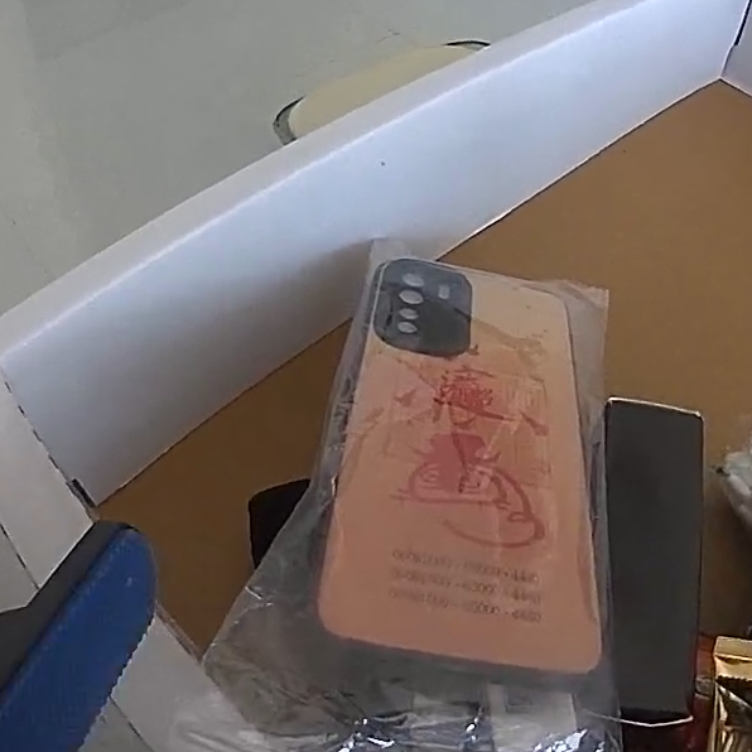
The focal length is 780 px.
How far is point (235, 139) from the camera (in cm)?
128.1
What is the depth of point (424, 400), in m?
0.227
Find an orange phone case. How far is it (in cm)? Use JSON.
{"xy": [459, 550], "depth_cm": 18.9}
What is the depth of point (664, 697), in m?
0.181
